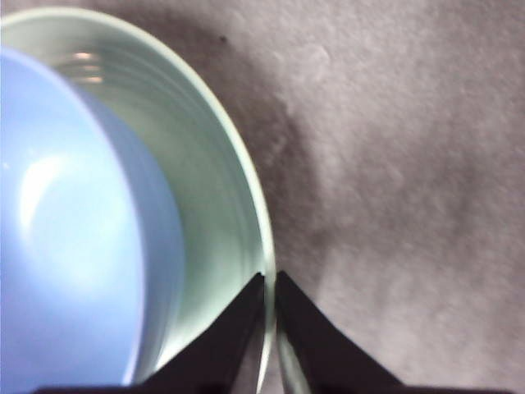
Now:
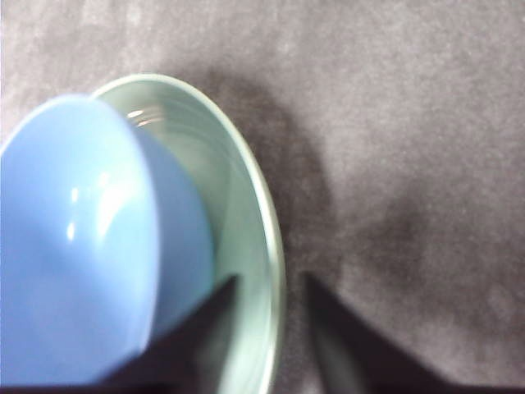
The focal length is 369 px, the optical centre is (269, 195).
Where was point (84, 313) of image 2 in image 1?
out of view
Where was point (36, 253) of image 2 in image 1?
out of view
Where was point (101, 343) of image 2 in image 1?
out of view
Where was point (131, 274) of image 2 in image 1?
out of view
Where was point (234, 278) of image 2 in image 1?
on the gripper
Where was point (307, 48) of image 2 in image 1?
out of view
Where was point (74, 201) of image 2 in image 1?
out of view
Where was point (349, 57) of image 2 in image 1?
out of view
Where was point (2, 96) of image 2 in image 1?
out of view
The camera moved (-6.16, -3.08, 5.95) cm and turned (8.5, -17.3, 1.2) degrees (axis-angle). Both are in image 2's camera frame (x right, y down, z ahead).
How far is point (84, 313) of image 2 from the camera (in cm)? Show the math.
Same point in image 1: out of view, so can't triangulate
Depth by eye ≈ 18.3 cm
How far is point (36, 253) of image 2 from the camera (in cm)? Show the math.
Same point in image 1: out of view, so can't triangulate
Depth by eye ≈ 19.1 cm
